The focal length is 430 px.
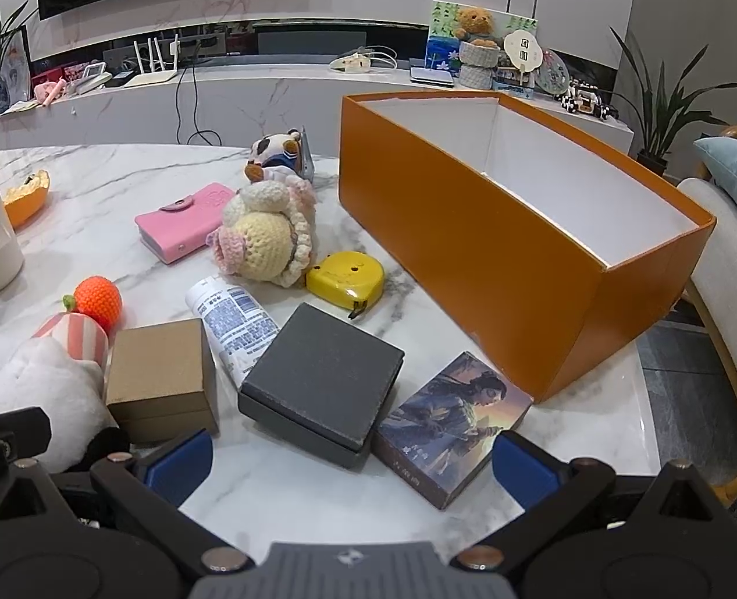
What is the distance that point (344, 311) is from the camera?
33.3cm

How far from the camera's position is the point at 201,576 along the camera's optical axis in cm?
5.0

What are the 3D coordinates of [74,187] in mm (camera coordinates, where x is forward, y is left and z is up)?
(488, 402, 163)

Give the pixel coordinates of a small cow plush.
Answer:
(277, 155)

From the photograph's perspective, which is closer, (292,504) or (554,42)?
(292,504)

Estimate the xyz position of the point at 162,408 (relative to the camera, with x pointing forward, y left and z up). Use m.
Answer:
(0.212, 0.111, -0.058)

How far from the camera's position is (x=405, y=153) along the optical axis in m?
0.321

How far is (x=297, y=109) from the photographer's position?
1382 millimetres

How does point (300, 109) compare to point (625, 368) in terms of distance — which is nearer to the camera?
point (625, 368)

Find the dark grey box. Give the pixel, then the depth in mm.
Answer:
[323, 382], 233 mm

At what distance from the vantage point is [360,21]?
1391 mm

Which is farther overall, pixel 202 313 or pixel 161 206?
pixel 161 206

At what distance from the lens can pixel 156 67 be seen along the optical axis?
1412 mm

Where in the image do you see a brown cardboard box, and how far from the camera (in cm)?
(160, 379), 21.6 cm

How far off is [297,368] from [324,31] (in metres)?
1.633

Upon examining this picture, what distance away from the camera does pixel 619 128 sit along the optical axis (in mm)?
1305

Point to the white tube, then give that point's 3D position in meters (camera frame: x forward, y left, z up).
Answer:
[233, 323], at (0.284, 0.091, -0.016)

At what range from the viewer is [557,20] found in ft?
4.239

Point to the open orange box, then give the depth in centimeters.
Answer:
(477, 227), 27.6 centimeters

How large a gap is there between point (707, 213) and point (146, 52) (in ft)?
6.067

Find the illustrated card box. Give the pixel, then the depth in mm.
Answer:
[451, 422], 236 mm

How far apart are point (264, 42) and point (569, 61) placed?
1.192 m

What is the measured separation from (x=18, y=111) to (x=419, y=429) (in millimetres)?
2070
